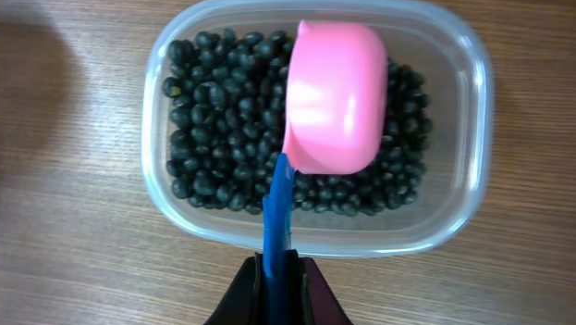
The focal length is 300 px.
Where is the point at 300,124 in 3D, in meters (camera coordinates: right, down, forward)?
(0.005, -0.016, 0.124)

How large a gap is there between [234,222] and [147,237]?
0.107m

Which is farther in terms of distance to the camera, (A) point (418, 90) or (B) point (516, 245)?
(B) point (516, 245)

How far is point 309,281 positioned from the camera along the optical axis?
0.241 feet

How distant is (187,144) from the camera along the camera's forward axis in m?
0.149

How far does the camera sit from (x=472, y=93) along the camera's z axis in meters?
0.135

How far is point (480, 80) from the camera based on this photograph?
132 millimetres

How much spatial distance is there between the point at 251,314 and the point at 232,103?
0.113 m

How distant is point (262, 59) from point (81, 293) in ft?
0.721

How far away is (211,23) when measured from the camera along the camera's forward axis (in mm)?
144

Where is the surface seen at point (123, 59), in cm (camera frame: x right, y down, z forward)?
(-12.2, -7.6, 21.8)

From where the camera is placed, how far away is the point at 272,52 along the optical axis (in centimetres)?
15.1

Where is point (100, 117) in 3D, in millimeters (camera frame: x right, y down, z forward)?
(-140, -34, 219)

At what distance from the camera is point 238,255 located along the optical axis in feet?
0.704

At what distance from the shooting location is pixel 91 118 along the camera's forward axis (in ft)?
0.721

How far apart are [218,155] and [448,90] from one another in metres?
0.156

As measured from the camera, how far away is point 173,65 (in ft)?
0.471

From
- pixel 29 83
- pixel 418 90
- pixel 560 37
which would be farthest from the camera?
pixel 29 83

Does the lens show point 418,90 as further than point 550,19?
No

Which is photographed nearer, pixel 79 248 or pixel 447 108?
pixel 447 108

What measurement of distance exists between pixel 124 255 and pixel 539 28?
1.082 feet

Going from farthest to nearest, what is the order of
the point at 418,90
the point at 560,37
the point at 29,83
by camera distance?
the point at 29,83
the point at 560,37
the point at 418,90

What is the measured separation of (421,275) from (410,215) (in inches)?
2.61
